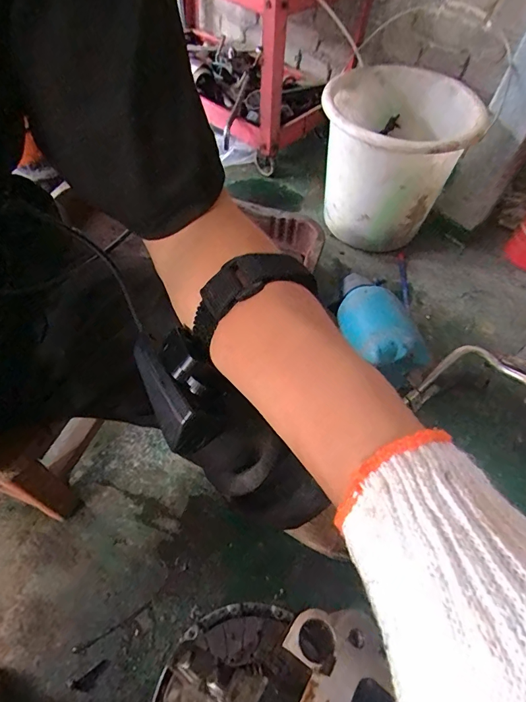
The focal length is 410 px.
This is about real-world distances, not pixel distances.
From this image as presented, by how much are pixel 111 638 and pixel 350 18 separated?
1.31 metres

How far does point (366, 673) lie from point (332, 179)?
0.91 metres

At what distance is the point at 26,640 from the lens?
559 millimetres

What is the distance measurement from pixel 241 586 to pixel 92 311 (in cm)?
46.2

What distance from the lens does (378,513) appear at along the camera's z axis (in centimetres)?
10.8

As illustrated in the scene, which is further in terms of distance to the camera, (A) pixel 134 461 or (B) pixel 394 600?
(A) pixel 134 461

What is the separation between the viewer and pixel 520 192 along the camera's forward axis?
950 mm

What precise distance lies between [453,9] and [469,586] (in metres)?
1.03

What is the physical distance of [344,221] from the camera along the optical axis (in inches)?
37.93

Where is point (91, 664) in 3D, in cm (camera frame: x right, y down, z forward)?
(-23.0, 41.8, 55.0)

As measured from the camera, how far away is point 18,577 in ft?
1.97

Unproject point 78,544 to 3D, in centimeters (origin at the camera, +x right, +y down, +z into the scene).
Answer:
(-28.2, 29.5, 62.8)

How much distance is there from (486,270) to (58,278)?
93.5 cm

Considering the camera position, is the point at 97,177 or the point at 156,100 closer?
the point at 156,100

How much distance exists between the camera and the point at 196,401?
0.685ft

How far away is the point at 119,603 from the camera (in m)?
0.59

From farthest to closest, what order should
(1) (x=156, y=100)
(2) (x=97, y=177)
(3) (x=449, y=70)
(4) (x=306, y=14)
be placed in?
(4) (x=306, y=14), (3) (x=449, y=70), (2) (x=97, y=177), (1) (x=156, y=100)

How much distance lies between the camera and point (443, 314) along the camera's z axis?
0.94m

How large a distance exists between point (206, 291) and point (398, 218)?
0.81m

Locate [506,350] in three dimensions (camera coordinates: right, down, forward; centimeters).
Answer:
(52.1, -0.1, 88.0)

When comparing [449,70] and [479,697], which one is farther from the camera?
[449,70]

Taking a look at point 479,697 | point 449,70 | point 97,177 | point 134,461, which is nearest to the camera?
point 479,697

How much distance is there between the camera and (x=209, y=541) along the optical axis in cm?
64.3
